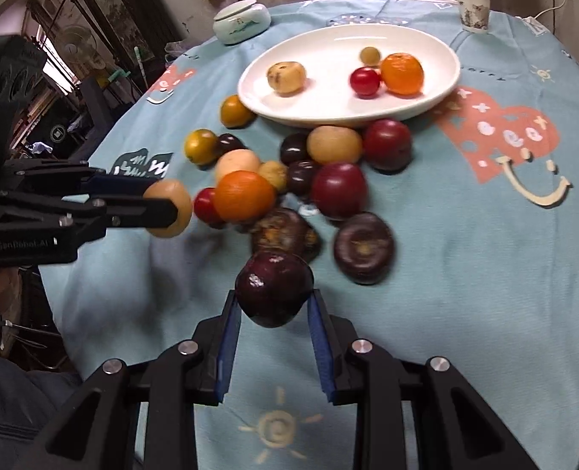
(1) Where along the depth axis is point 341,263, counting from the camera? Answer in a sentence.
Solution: Point 341,263 is at a depth of 0.154 metres.
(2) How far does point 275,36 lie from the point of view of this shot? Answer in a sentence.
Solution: Point 275,36 has a depth from the camera of 0.414 metres.
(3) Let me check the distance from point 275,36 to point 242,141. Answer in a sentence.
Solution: The straight-line distance between point 275,36 and point 242,141 is 0.330 metres.
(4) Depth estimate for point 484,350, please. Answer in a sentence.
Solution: The distance from the camera to point 484,350 is 0.111 metres.
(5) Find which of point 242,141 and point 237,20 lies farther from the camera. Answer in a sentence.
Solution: In terms of distance to the camera, between point 242,141 and point 237,20 the larger belongs to point 237,20.
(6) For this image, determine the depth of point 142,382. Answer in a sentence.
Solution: The camera is separated from point 142,382 by 0.062 metres.
